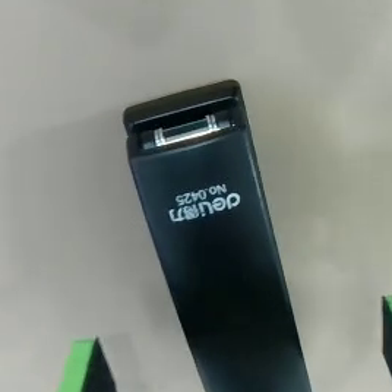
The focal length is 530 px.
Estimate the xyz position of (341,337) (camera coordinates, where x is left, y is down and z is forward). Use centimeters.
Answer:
(-5.6, 5.5, 19.7)

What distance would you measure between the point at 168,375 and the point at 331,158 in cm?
10.4

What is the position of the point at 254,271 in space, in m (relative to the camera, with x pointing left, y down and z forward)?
(-0.014, 0.018, 0.124)

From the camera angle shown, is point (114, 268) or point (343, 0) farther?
point (114, 268)

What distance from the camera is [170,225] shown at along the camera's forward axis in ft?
0.395

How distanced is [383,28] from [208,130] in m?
0.063

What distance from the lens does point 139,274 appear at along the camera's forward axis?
0.173 metres

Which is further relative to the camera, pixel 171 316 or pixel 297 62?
pixel 171 316

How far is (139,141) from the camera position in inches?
4.86

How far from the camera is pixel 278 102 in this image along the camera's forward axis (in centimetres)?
14.8

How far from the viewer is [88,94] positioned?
142mm

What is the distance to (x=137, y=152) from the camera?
11.9 centimetres

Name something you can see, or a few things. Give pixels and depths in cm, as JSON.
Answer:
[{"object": "stapler", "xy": [221, 289], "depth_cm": 12.5}]

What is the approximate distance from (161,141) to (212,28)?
0.123 feet

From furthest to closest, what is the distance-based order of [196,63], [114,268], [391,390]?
1. [391,390]
2. [114,268]
3. [196,63]

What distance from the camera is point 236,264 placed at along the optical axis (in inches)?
4.83

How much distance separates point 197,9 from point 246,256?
0.212ft

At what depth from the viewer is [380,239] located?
17.5 centimetres
